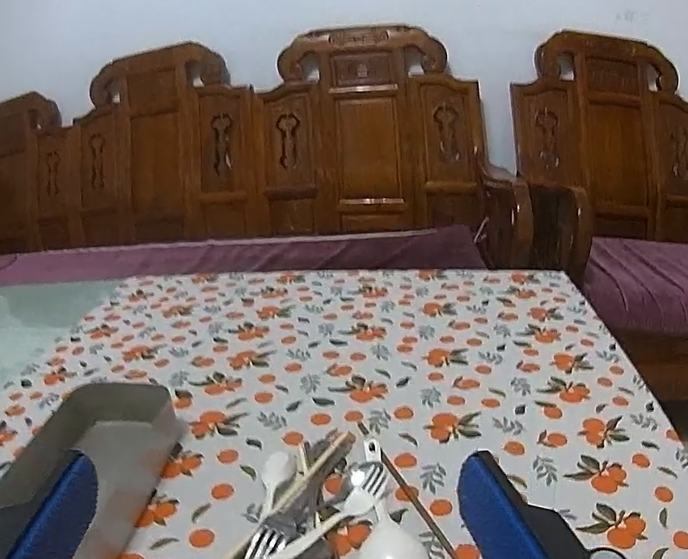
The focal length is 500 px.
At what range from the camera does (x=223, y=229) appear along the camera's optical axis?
5.138 feet

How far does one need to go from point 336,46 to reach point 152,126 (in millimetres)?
673

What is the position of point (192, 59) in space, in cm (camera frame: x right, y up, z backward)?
(-48.0, 74.4, -149.1)

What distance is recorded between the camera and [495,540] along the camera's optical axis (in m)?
0.095

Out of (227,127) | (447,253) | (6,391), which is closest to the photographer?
(6,391)

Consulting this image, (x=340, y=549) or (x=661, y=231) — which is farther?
(x=661, y=231)

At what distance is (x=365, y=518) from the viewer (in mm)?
378

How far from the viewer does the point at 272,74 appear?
1.514m

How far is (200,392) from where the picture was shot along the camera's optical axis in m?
0.560

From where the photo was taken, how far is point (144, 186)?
1.588m

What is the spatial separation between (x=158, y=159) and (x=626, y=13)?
5.478 ft

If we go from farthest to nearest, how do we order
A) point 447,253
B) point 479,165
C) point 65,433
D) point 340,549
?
point 479,165 → point 447,253 → point 65,433 → point 340,549

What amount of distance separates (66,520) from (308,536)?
0.986 feet

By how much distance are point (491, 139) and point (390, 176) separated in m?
0.358

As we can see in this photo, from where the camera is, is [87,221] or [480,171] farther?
[87,221]

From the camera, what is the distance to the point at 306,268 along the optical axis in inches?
49.67

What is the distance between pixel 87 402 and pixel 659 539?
58.6 cm

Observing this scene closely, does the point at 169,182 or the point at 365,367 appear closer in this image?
the point at 365,367

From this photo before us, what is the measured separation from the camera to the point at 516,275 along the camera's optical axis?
86.1cm

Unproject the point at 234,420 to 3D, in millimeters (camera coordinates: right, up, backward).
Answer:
(-116, -150, -510)

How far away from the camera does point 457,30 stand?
4.596 feet

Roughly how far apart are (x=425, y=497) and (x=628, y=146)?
4.679ft

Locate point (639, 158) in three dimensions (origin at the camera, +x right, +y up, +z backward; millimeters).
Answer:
(952, 399, -1364)
